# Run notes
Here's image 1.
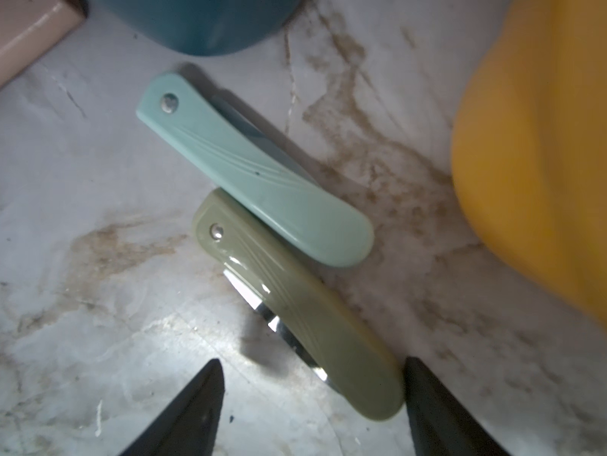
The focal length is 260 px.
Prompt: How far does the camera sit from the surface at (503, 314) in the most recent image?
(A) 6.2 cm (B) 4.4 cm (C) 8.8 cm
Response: C

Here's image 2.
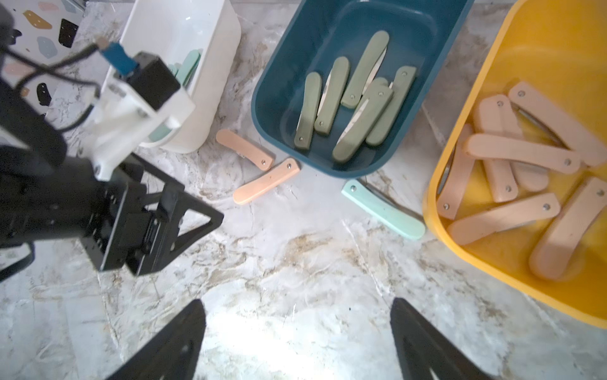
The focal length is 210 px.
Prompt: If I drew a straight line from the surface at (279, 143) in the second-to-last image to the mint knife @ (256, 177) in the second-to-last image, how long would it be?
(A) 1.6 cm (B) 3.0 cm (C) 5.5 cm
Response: A

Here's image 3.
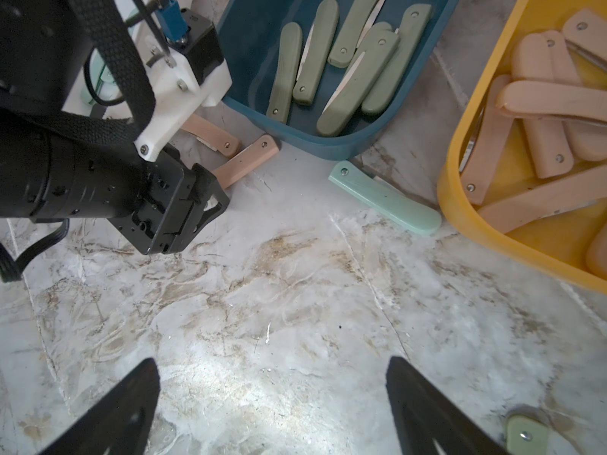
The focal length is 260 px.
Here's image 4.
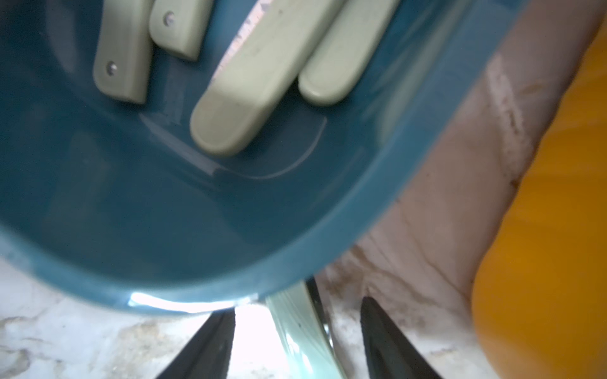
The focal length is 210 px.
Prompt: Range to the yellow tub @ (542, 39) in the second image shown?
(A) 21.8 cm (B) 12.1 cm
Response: A

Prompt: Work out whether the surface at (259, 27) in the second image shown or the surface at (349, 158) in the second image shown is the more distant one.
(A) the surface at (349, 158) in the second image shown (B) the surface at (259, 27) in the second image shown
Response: B

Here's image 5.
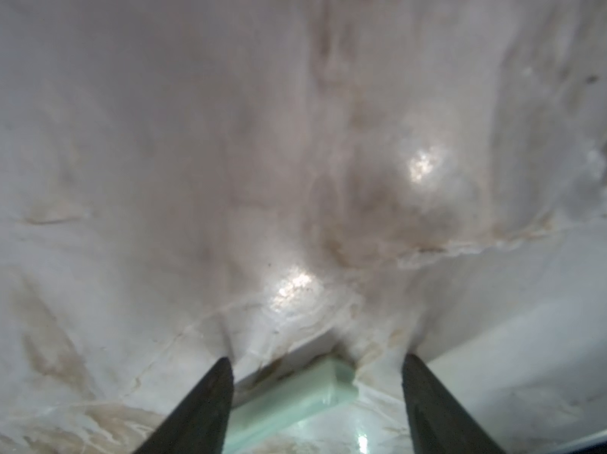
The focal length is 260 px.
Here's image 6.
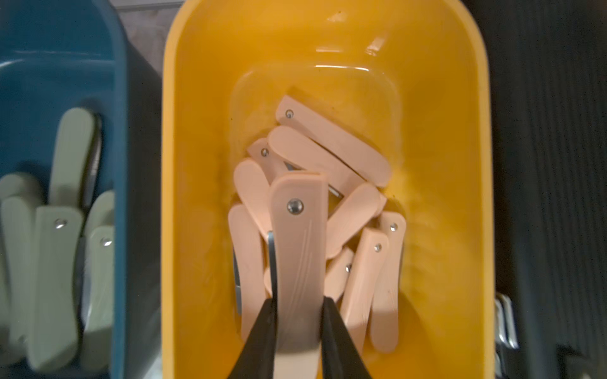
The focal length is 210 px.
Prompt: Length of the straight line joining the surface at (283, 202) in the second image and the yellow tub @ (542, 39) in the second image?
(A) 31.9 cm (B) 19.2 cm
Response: A

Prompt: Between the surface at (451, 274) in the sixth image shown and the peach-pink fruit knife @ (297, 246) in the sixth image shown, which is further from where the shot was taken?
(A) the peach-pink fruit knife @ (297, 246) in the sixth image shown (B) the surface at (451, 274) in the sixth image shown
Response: B

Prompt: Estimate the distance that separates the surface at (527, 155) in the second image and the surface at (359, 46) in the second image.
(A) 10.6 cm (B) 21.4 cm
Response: B

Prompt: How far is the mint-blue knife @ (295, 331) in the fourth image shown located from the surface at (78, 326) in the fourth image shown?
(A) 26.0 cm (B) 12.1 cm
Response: B

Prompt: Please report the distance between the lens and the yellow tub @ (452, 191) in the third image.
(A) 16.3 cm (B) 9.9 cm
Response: A

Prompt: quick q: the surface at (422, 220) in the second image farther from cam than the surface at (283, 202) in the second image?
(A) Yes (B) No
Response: B

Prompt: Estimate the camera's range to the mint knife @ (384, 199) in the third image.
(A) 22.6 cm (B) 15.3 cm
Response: A

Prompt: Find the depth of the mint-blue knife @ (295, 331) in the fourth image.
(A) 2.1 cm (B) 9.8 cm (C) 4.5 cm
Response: B

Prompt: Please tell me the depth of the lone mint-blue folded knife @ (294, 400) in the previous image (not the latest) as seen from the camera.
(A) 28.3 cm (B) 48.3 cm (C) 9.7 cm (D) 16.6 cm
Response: C

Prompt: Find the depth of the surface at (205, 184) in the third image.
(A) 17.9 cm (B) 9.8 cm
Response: A

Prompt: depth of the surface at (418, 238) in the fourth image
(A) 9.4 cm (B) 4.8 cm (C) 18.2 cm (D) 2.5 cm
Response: A

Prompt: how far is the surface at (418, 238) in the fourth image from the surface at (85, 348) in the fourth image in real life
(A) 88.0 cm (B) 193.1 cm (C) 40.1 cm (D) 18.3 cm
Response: D

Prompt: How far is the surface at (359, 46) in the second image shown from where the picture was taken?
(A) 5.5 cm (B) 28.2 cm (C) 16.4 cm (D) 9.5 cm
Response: B

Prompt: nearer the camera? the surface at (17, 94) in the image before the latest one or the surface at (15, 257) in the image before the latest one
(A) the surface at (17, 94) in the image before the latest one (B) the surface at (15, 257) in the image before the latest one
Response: A

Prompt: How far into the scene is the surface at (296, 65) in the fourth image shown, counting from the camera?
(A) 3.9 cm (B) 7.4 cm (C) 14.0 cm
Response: B

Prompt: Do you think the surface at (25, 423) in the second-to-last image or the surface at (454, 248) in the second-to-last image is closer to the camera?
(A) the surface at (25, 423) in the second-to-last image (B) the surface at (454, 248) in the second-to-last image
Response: B

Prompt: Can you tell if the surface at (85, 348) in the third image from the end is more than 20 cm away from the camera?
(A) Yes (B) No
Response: B

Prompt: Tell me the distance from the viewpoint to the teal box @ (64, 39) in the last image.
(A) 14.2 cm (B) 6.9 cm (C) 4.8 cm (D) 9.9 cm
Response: A

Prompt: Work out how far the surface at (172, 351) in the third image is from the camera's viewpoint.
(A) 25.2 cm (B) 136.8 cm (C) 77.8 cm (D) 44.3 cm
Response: A

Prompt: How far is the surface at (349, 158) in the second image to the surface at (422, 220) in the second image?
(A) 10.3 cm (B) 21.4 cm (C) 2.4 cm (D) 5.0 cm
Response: A

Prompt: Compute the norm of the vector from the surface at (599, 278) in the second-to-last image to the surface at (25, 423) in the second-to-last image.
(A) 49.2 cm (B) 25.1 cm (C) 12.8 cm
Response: B

